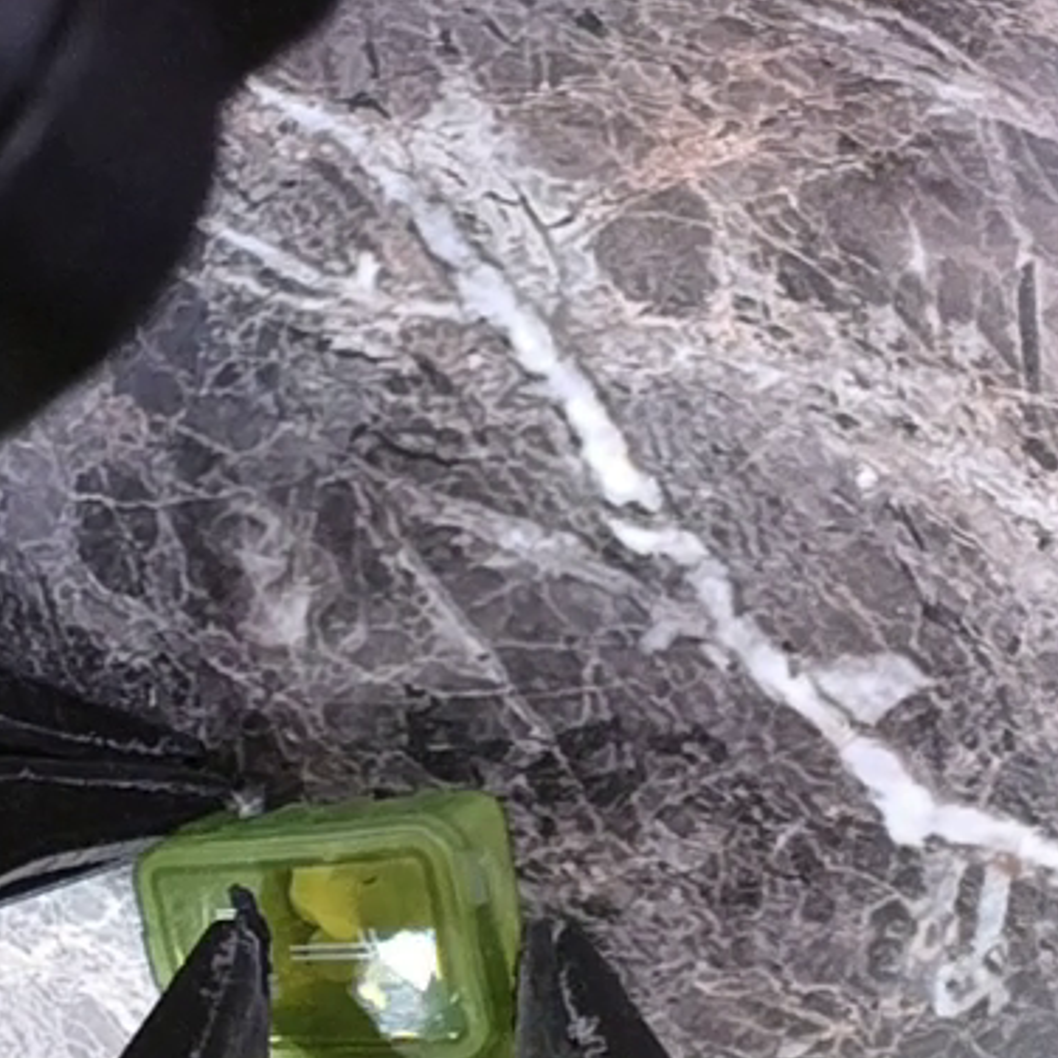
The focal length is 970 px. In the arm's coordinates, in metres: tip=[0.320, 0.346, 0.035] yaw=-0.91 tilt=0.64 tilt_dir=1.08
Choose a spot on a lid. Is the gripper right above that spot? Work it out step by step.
Lid: at (372, 893)
Going straight down, the gripper lands at: (390, 961)
Offset right in the image ~ -0.001 m
Offset up in the image ~ 0.008 m
Image right, in the arm's axes = (cos(yaw), sin(yaw)) = (cos(-0.91), sin(-0.91)) = (0.614, -0.790)
Image up, in the arm's axes = (-sin(yaw), cos(yaw)) = (0.790, 0.614)
Move = offset right * image right + offset up * image up = -0.001 * (0.614, -0.790) + 0.008 * (0.790, 0.614) = (0.006, 0.006) m
New position = tip + move = (0.320, 0.346) + (0.006, 0.006) = (0.326, 0.352) m
Length of the move = sqrt(0.006**2 + 0.006**2) = 0.008 m
Lined up (within 0.02 m)? 0.008 < 0.02, so yes
